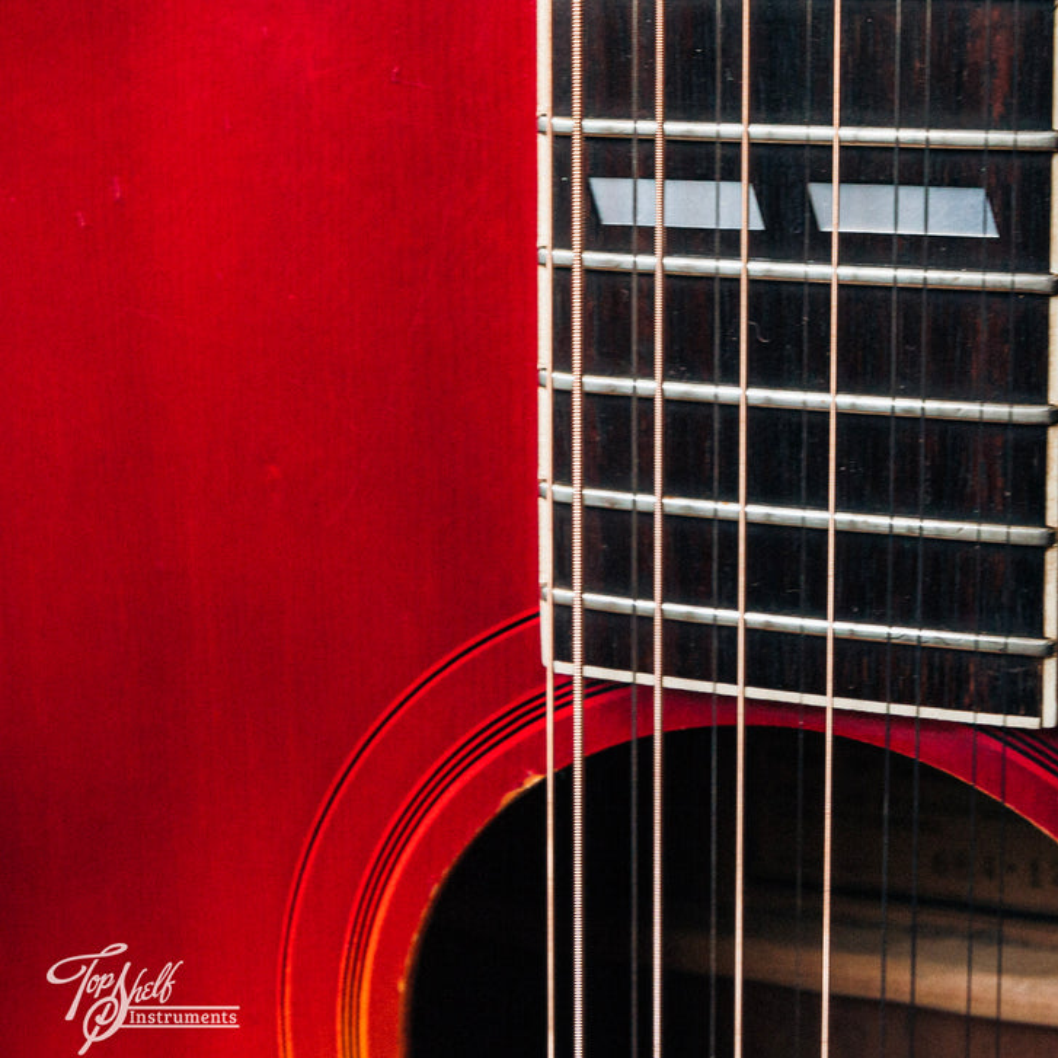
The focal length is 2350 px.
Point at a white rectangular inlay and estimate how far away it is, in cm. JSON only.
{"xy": [905, 210], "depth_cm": 26.2}
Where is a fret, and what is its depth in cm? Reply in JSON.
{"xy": [828, 134], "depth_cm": 26.2}
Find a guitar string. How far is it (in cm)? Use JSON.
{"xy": [924, 347], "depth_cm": 26.4}
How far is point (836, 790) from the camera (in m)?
0.315
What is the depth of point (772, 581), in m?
0.273
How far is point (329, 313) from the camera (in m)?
0.285
